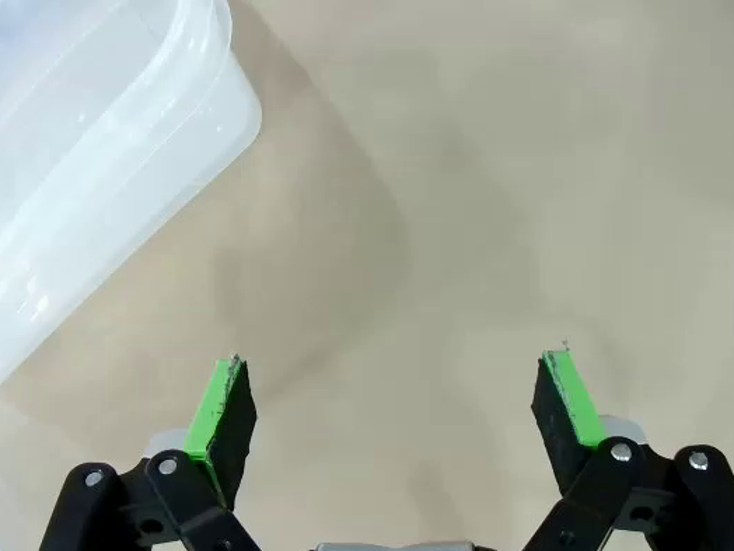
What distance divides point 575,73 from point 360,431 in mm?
212

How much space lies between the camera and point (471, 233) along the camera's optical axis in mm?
239

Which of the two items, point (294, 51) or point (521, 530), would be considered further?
point (294, 51)

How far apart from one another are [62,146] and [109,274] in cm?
9.2

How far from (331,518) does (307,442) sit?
0.04 meters

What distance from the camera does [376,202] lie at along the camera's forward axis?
24.7cm

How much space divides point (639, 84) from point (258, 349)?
0.24 metres

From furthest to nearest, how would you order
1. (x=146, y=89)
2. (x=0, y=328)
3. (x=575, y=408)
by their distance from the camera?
1. (x=0, y=328)
2. (x=146, y=89)
3. (x=575, y=408)

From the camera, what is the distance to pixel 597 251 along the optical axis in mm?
228

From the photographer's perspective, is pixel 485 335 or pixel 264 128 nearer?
pixel 485 335

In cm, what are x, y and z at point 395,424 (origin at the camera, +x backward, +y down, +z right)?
(-24.2, 7.3, 1.4)

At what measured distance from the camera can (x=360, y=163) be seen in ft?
0.82

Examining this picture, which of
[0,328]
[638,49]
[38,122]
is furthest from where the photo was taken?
[38,122]

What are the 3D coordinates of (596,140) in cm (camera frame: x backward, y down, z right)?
(-22.9, -6.7, 11.3)

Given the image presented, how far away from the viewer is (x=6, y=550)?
290 millimetres

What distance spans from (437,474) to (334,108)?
192 mm

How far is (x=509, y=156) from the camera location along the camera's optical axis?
0.24 meters

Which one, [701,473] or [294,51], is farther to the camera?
[294,51]

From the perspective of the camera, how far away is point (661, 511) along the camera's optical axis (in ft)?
0.29

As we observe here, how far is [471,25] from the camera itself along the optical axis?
24.2 cm

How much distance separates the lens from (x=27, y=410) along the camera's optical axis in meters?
0.28

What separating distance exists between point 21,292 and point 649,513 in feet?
0.77

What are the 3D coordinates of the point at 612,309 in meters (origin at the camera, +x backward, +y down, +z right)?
(-0.226, 0.016, 0.119)
